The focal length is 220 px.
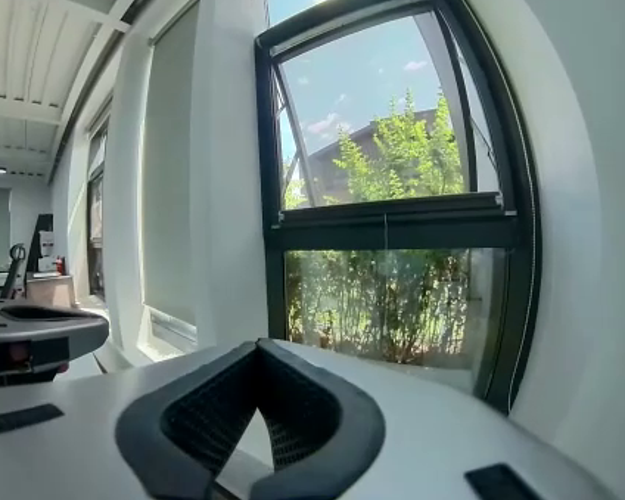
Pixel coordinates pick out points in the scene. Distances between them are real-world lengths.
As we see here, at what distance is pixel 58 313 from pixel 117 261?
1.159 meters

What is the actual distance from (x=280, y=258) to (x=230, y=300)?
0.277 meters

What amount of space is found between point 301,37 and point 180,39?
2.650 feet

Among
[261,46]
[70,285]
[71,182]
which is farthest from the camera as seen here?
[71,182]

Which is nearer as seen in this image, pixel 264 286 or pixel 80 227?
pixel 264 286

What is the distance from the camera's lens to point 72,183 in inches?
63.48

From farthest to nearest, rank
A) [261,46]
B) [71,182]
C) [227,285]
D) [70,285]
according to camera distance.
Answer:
[71,182] → [70,285] → [261,46] → [227,285]

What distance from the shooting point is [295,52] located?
0.744m

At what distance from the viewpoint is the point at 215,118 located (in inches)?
20.37

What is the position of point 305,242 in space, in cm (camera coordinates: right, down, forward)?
(-2.1, -2.4, 72.4)

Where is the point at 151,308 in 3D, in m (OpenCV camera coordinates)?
(-0.891, 0.358, 1.039)

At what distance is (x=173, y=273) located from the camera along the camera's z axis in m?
0.921

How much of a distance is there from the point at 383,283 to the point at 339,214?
27.9cm

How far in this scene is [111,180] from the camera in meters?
0.876

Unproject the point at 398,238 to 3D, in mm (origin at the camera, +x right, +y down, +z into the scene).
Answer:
(236, -30, 613)

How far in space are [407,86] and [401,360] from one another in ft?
3.160

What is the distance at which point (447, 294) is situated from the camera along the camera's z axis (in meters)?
0.682

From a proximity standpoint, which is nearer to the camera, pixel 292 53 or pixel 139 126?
pixel 292 53

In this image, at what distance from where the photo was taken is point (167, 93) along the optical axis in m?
0.870

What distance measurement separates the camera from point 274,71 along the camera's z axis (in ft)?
2.481

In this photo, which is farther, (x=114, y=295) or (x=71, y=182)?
(x=71, y=182)

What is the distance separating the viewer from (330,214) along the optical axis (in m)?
0.679

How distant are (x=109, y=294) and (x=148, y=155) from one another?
85.0cm
